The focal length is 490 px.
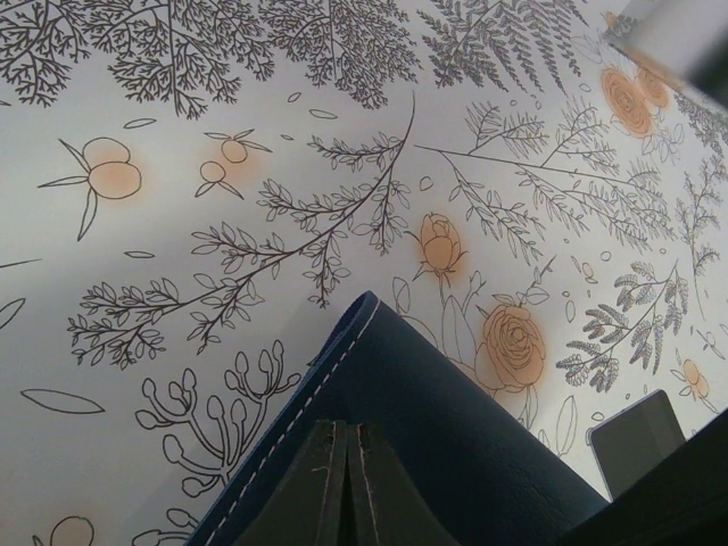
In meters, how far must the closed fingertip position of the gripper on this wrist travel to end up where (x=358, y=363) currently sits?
0.02

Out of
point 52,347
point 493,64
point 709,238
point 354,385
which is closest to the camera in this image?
point 52,347

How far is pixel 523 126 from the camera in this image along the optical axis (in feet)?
0.66

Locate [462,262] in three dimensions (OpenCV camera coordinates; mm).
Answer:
(31, -3, 156)

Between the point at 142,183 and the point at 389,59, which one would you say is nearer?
the point at 142,183

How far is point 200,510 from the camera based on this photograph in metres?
0.09

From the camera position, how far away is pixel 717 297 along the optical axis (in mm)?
244

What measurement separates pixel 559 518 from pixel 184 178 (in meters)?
0.12

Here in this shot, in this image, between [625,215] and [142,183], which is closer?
[142,183]

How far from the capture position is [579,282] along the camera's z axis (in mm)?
187

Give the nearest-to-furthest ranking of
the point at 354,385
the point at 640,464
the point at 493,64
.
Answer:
the point at 354,385 → the point at 640,464 → the point at 493,64

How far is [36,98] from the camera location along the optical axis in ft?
0.33

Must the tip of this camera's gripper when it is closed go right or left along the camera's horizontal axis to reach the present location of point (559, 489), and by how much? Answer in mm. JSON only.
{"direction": "right", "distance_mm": 51}

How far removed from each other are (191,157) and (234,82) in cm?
2.8

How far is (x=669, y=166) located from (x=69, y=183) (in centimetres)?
27.6

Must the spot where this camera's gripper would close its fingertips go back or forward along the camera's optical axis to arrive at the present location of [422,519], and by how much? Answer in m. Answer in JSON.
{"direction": "back", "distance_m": 0.035}

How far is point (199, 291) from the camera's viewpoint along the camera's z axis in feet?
0.35

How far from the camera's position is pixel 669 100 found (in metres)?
0.29

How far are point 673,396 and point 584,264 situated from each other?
0.207 feet

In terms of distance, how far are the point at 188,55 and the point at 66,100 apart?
0.112ft

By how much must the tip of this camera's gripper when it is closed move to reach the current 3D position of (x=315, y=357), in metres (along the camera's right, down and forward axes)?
(-0.008, -0.014, 0.023)

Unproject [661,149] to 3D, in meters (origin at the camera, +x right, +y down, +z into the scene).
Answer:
(0.155, -0.065, 0.264)

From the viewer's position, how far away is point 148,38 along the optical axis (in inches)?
4.71

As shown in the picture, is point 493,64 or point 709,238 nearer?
point 493,64

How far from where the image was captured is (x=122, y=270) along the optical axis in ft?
0.33

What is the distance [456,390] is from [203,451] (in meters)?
0.06

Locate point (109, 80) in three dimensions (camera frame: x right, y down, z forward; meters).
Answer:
(-0.059, -0.045, 0.111)
